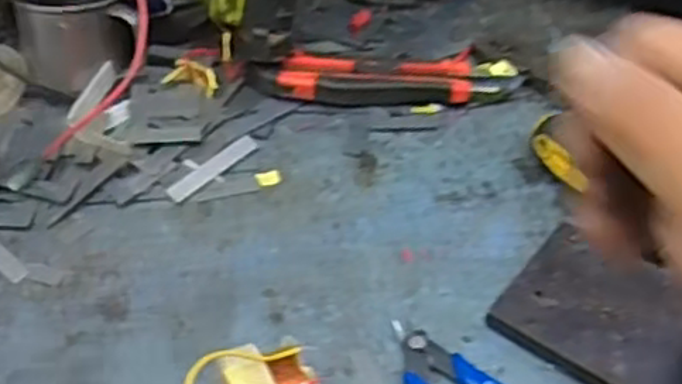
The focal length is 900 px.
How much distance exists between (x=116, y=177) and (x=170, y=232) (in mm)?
53

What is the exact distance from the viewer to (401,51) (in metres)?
0.64

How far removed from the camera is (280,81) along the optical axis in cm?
59.1

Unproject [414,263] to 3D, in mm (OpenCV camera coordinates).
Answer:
(41, 41, 509)

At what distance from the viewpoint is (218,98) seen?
592 millimetres

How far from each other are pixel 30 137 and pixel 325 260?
209 millimetres

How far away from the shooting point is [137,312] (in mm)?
488

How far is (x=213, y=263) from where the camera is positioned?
1.682ft

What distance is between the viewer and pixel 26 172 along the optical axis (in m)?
0.54

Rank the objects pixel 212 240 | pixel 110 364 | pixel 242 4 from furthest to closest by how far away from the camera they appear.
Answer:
1. pixel 242 4
2. pixel 212 240
3. pixel 110 364

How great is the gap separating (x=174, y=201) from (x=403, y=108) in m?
0.16

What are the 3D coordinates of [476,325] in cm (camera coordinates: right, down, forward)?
(7.3, 7.2, 48.1)

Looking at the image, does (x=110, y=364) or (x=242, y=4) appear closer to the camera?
(x=110, y=364)

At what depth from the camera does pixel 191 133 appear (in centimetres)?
57.3

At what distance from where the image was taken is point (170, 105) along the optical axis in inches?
23.23

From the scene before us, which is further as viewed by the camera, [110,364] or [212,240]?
[212,240]

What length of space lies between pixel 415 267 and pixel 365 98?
0.14 meters

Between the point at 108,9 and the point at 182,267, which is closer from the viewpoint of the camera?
the point at 182,267

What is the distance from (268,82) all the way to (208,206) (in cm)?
10.2

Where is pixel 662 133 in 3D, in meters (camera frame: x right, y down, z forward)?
(0.098, -0.017, 0.279)

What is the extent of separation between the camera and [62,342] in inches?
18.79

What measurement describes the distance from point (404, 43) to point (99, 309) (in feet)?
0.94

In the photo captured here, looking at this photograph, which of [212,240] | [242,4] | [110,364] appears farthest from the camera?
[242,4]
